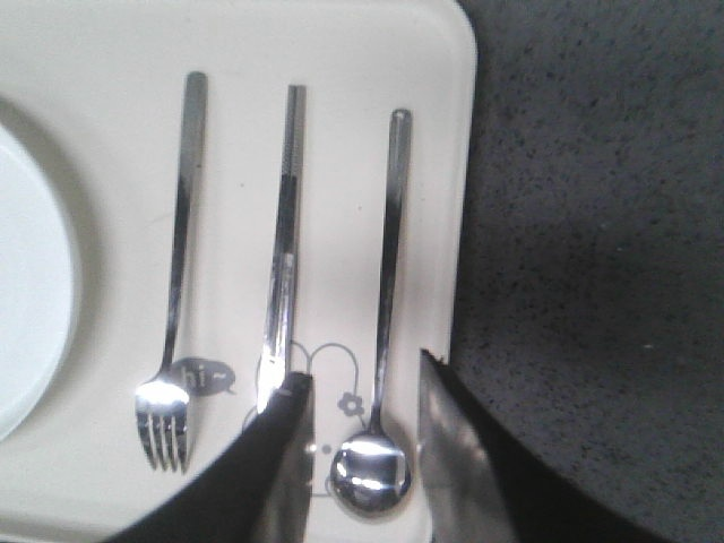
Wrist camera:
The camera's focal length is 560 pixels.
**Question:** Work out how far point (367,33) is from the camera's viewpoint. [cm] A rough figure will do. Just the number.
**Answer:** 25

**Question:** At what distance from the camera does point (536,236) appear, in cm? A rough figure will do. Just the number.
**Answer:** 24

**Question:** Could you work out the distance between point (536,236) and point (123,378), in cm? A rough figure will do. Just the number.
**Answer:** 20

**Question:** Tell me the distance from the viewpoint to point (123,378). [cm] A rough figure will do. Just the number.
**Answer:** 26

**Question:** Could you check which is nearer to the camera, point (299,281) or point (303,384)?
**Answer:** point (303,384)

